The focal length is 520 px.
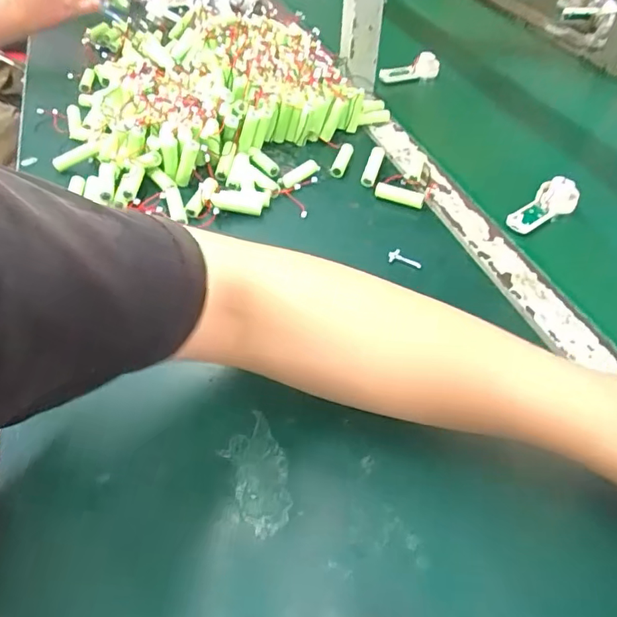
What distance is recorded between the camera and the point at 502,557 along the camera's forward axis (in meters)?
0.296

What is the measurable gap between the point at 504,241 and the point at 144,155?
0.368 meters

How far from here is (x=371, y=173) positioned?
1.822 ft

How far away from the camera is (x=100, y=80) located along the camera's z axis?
70.9 cm

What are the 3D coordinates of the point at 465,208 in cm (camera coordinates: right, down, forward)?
(16.1, -10.3, 53.8)

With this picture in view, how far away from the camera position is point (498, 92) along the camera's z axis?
756 mm

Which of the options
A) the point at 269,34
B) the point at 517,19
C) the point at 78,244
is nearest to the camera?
the point at 78,244

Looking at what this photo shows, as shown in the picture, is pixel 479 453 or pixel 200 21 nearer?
pixel 479 453

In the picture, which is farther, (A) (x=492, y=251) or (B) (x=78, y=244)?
(A) (x=492, y=251)

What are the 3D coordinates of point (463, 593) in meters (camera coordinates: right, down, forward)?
(0.085, 0.155, 0.286)

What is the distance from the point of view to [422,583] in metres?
0.290

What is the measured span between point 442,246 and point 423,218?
0.042 m

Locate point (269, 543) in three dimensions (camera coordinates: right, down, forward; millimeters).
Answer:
(-22, 135, 302)

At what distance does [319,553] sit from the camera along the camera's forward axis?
0.299m

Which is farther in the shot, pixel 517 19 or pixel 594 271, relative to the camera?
pixel 517 19

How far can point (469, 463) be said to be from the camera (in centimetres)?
33.2

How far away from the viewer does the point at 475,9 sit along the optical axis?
3.458ft

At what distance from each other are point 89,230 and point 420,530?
24.4 centimetres

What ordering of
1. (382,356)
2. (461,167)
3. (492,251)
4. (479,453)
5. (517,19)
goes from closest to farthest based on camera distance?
(382,356) < (479,453) < (492,251) < (461,167) < (517,19)

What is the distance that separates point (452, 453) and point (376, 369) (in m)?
0.087

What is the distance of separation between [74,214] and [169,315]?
0.063m

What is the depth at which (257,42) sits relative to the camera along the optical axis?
0.684 metres

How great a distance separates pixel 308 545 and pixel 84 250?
203 mm
